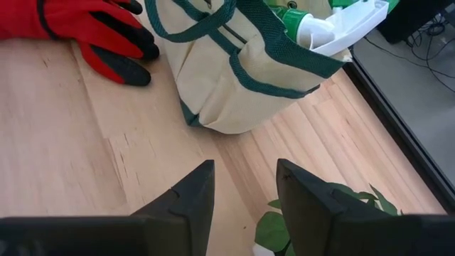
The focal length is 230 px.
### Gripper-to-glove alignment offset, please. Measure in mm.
left 148, then up 77

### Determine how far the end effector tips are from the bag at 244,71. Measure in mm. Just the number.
104

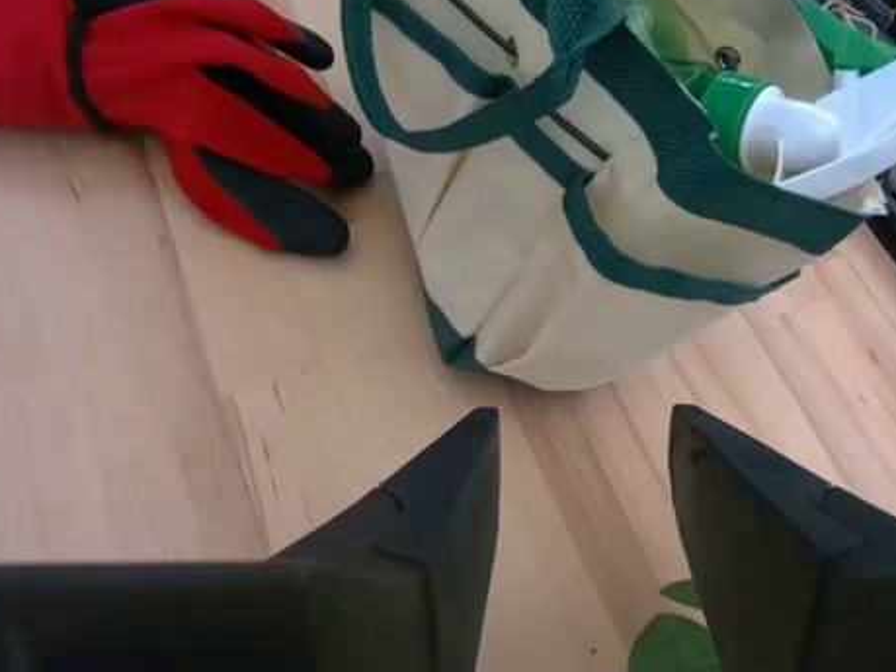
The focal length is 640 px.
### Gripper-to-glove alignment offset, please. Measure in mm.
left 200, then up 70

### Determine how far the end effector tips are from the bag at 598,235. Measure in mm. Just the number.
101

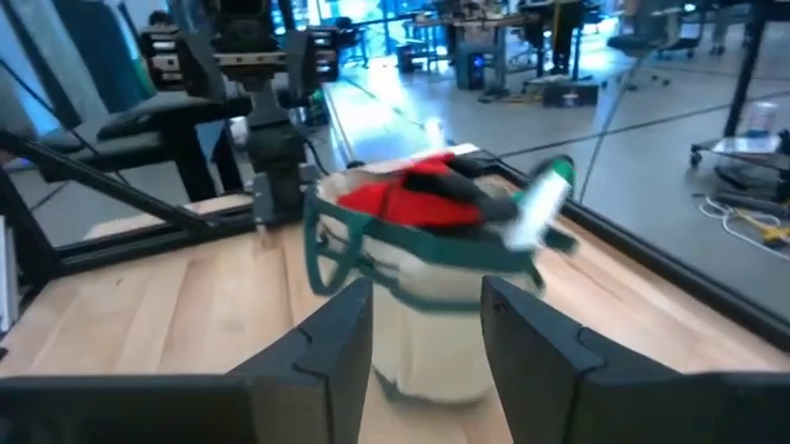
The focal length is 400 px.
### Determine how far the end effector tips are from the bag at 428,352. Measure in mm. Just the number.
185

